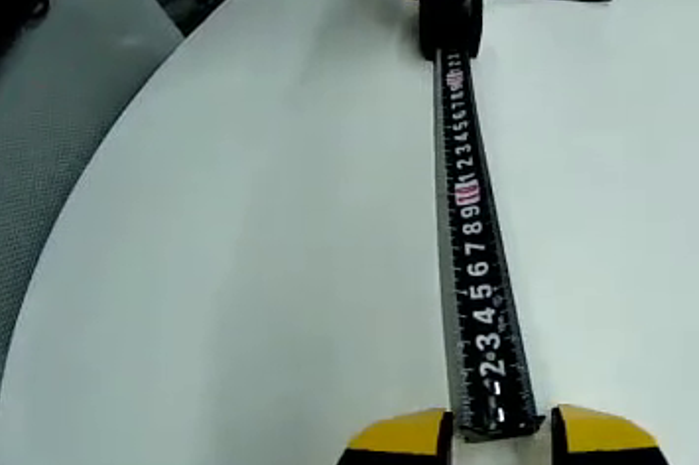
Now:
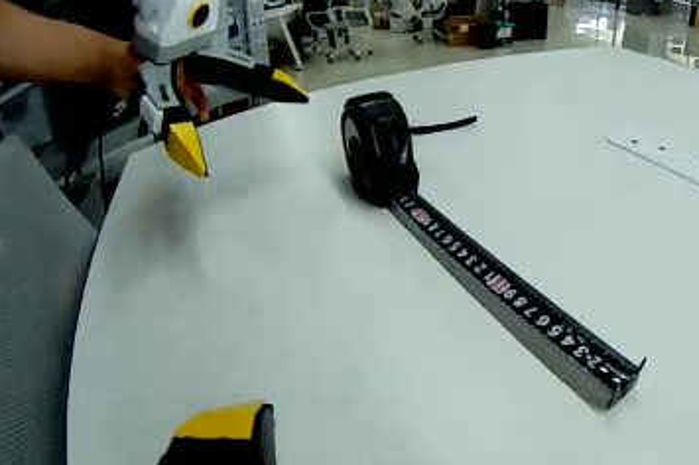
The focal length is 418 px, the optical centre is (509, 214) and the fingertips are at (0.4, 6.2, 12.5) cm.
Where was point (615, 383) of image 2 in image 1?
[496, 418]
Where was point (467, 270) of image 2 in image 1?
[448, 160]
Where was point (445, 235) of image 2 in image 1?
[461, 109]
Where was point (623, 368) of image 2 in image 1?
[518, 405]
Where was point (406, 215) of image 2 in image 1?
[441, 74]
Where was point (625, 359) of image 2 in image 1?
[528, 394]
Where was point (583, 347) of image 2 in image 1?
[495, 337]
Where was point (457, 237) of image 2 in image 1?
[469, 116]
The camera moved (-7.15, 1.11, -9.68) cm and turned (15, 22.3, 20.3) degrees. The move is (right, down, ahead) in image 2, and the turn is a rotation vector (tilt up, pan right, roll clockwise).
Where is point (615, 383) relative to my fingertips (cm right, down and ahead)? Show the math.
Match in image 1: (496, 418)
Lens distortion: large, but it mostly cancels out here
Without the rotation = (496, 418) rotated by (-15, -22.3, -20.3) degrees = (424, 617)
Shift in y = 617 − 383 = 234 px
Pixels from centre = 617 − 214 = 403 px
Depth = (focal length × move down − pixels from centre × move ahead) ÷ shift = (418 × 1.11 − 403 × (-9.68)) ÷ 234 = (463.98 − (-3901.04)) ÷ 234 = 4365.02 ÷ 234 = 18.7 cm
Right of the camera ≈ 5.1 cm
Down from the camera ≈ 8.1 cm
Offset = (right, down, depth) − fingertips = (5.1, 8.1, 18.7) − (0.4, 6.2, 12.5) = (4.7, 1.9, 6.2) cm
Is that point where the fingertips would close? no
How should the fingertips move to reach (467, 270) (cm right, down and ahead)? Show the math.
Match in image 1: (448, 160)
Lens distortion: small
Without the rotation = (448, 160) rotated by (-15, -22.3, -20.3) degrees = (266, 330)
Shift in x = 266 − 467 = -201 px
Pixels from centre = 266 − 509 = -243 px
Depth = (focal length × move right − pixels from centre × move ahead) ÷ shift = (418 × (-7.15) − (-243) × (-9.68)) ÷ (-201) = (-2988.7 − 2352.24) ÷ (-201) = -5340.94 ÷ (-201) = 26.6 cm
Right of the camera = (x − centre x) × depth ÷ focal length = (467 − 509) × 26.6 ÷ 418 = -2.7 cm
Down from the camera = (y − centre y) × depth ÷ focal length = (270 − 214) × 26.6 ÷ 418 = 3.6 cm
Offset = (right, down, depth) − fingertips = (-2.7, 3.6, 26.6) − (0.4, 6.2, 12.5) = (-3.1, -2.6, 14.1) cm
Is that point where the fingertips would close? no
